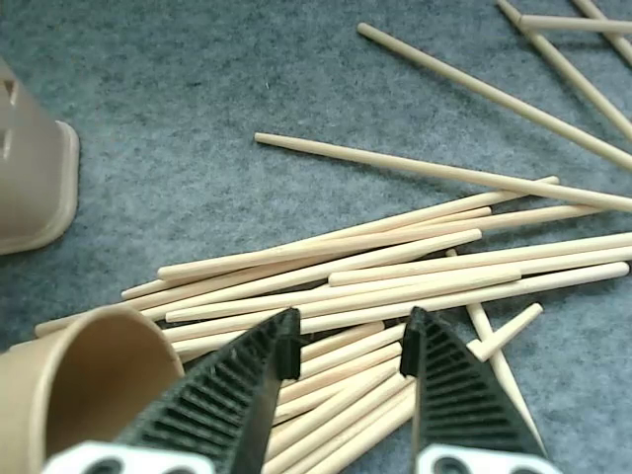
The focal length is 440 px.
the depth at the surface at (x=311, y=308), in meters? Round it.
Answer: roughly 0.17 meters
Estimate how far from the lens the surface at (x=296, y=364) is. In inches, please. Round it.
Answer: roughly 5 inches
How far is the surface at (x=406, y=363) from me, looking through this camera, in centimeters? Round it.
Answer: roughly 12 centimeters
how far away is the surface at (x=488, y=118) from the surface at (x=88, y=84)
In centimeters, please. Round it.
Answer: roughly 21 centimeters
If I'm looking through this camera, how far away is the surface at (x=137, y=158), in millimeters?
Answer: roughly 220 millimeters
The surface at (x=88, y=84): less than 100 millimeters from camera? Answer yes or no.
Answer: no
